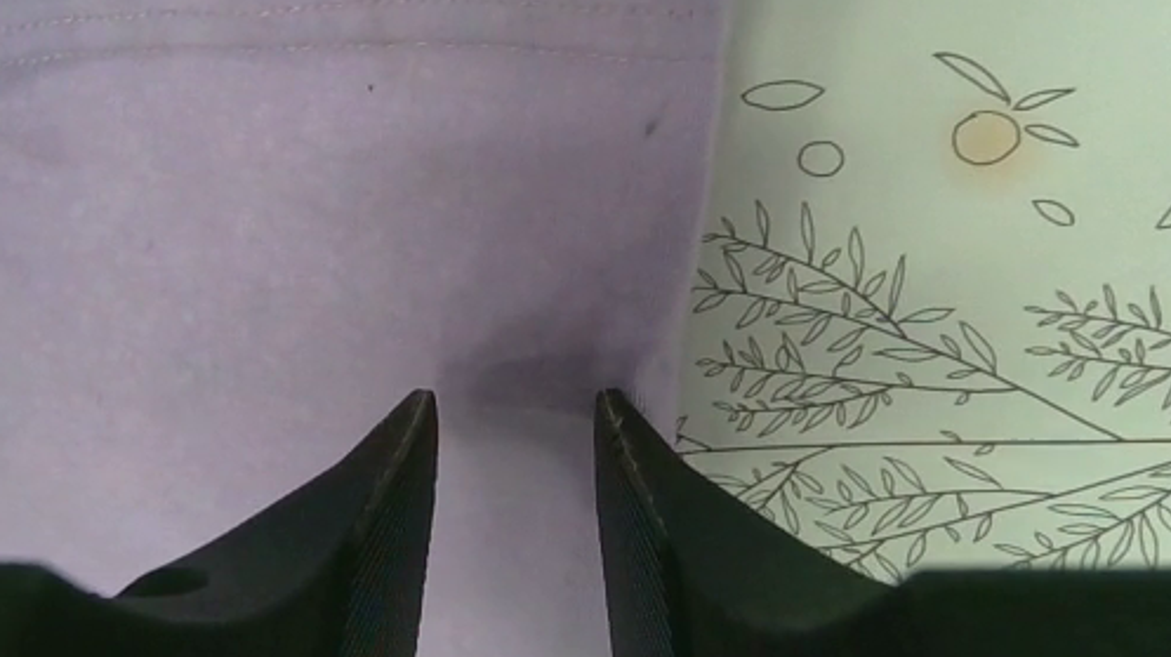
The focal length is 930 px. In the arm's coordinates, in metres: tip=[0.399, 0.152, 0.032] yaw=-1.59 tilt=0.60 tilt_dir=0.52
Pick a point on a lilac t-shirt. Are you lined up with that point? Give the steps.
Lilac t-shirt: at (182, 147)
Going straight down, the gripper lands at: (541, 374)
Offset right in the image ≈ -0.064 m
Offset up in the image ≈ 0.038 m
Image right, in the arm's axes = (cos(yaw), sin(yaw)) = (cos(-1.59), sin(-1.59)) = (-0.019, -1.000)
Image up, in the arm's axes = (-sin(yaw), cos(yaw)) = (1.000, -0.019)
Move = offset right × image right + offset up × image up = -0.064 × (-0.019, -1.000) + 0.038 × (1.000, -0.019) = (0.039, 0.063) m
Target = tip + move = (0.399, 0.152) + (0.039, 0.063) = (0.438, 0.215) m
Length of the move = √(0.039² + 0.063²) = 0.074 m
Lined up (within 0.02 m)? 0.074 ≥ 0.02, so no
